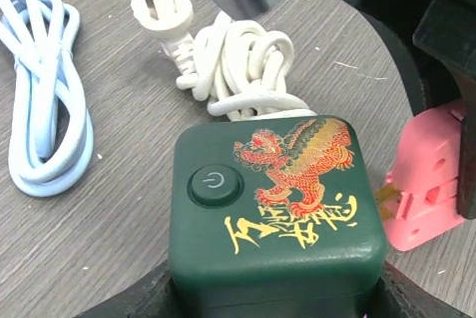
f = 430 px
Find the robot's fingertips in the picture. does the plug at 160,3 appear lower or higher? higher
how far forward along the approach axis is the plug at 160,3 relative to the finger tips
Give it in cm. 16 centimeters
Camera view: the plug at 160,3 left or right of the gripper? left
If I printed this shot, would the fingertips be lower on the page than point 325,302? no
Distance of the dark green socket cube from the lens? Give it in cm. 11 centimeters
